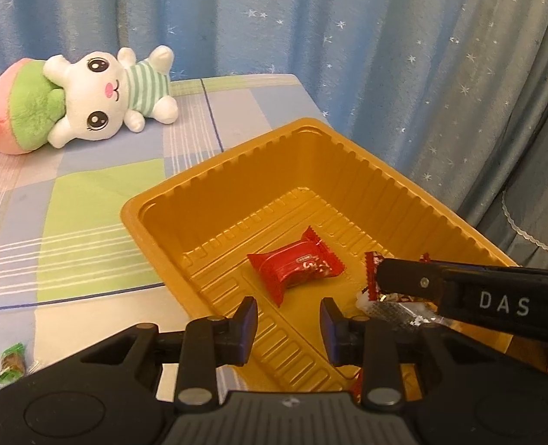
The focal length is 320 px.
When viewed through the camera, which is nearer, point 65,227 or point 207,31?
point 65,227

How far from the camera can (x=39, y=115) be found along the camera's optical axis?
0.319 meters

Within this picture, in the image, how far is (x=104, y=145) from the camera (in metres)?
0.384

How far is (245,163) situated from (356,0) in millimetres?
559

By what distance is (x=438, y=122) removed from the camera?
93.9cm

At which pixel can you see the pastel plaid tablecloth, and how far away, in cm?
[60, 202], 31.2 cm

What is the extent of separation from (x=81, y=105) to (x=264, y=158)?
25.6 centimetres

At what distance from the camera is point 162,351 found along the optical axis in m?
0.091

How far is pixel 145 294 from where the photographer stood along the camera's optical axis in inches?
10.01

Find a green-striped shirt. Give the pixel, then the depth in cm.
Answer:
[145,89], 38.8 cm

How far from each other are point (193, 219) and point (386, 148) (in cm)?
67.6

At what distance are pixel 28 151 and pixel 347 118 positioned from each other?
74.4 cm

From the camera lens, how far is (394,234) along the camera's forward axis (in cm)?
28.7

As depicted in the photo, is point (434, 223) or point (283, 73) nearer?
point (434, 223)

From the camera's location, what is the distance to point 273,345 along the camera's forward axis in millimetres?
232

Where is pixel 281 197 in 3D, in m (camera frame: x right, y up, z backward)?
(0.008, 0.026, -0.332)

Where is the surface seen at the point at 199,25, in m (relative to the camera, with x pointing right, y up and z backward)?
(-0.153, 0.391, -0.547)

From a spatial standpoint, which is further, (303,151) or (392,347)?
(303,151)

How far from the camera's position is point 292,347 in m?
0.231
